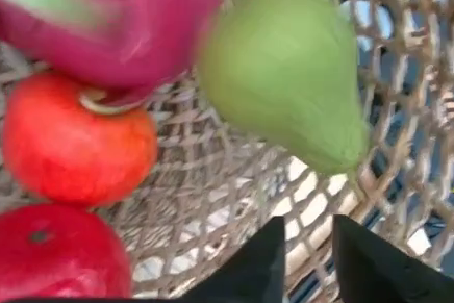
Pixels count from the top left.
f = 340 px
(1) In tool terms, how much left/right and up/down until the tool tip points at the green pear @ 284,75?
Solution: Jog 0.3 in to the left and 1.7 in up.
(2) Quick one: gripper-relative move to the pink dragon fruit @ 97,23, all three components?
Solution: Looks like 3.3 in to the left, 2.5 in up and 2.1 in forward.
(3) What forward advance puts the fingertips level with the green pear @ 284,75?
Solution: Approx. 1.9 in.
